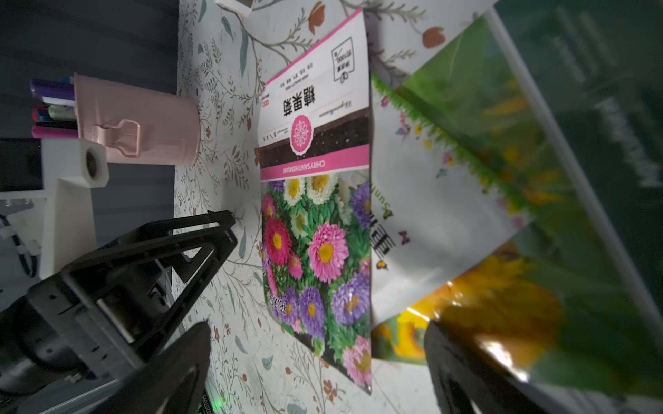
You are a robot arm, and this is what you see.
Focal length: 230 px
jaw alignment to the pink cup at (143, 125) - Left 201 millimetres, then up 45 millimetres
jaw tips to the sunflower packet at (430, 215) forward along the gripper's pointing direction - 26 millimetres
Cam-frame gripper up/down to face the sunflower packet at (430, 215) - Up
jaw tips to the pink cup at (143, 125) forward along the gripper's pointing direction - 205 millimetres
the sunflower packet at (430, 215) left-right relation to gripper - Right
